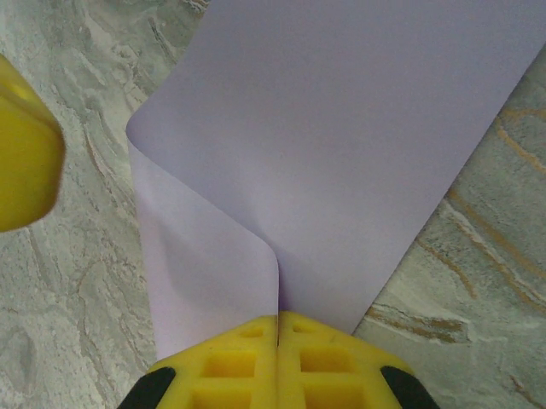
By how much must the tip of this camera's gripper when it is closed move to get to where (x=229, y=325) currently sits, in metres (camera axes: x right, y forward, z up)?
(-0.015, 0.010, -0.002)

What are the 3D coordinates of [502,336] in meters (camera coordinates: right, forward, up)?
(0.050, 0.073, -0.029)

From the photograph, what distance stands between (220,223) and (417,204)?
59mm

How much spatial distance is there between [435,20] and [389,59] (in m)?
0.01

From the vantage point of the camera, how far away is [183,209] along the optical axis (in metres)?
0.12

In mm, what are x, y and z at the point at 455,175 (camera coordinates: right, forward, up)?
(43, 78, 7)

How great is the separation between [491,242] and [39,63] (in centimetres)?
20.5

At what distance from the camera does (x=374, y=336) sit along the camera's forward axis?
85mm

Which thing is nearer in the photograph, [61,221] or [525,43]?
[525,43]

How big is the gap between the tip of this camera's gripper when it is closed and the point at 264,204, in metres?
0.04

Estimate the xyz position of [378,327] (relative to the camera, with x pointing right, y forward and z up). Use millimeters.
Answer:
(27, 85, -31)

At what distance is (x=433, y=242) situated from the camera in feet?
0.26

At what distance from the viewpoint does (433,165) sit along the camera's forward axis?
8.0cm

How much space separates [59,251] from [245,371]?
11.9 centimetres

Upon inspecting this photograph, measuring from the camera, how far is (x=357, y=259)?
0.287 ft

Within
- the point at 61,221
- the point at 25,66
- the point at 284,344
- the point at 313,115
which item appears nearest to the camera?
the point at 284,344

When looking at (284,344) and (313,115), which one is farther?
(313,115)

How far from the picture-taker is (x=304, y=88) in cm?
9.7

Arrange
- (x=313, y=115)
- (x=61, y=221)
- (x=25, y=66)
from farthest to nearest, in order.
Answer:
(x=25, y=66) → (x=61, y=221) → (x=313, y=115)

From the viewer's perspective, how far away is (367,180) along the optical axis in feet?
0.29

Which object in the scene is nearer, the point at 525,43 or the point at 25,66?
the point at 525,43

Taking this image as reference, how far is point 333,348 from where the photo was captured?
71 mm

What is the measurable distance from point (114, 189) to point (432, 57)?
0.394ft

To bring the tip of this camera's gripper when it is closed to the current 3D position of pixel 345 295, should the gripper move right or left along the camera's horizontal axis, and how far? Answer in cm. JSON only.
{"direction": "right", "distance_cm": 1.8}

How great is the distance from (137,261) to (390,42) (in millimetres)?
111

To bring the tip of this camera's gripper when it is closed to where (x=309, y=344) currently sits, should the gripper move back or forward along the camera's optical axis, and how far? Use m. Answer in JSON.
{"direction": "back", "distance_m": 0.021}

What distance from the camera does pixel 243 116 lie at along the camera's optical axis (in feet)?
0.35
